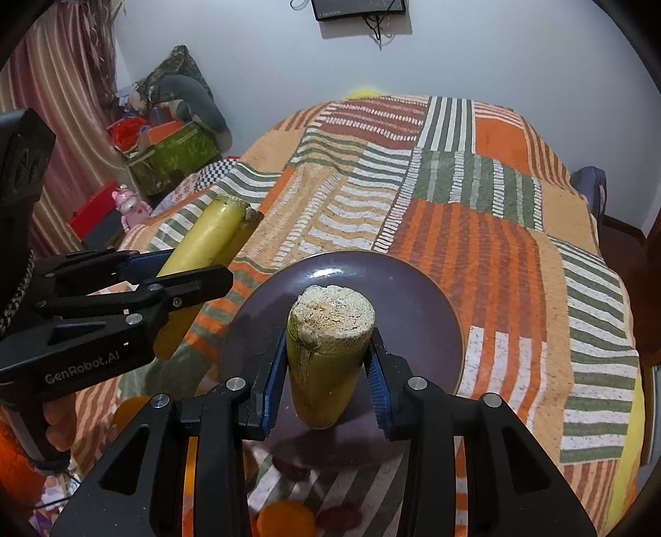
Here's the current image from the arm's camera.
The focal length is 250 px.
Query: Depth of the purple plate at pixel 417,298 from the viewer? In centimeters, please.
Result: ~20.2cm
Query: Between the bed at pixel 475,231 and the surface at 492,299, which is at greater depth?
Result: the bed at pixel 475,231
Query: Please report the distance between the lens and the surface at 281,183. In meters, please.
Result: ~0.373m
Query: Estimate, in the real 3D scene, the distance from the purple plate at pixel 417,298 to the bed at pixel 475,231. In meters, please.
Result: ~0.124m
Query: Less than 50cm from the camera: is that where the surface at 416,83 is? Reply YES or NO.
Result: NO
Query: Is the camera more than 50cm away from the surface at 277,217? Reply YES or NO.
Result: NO
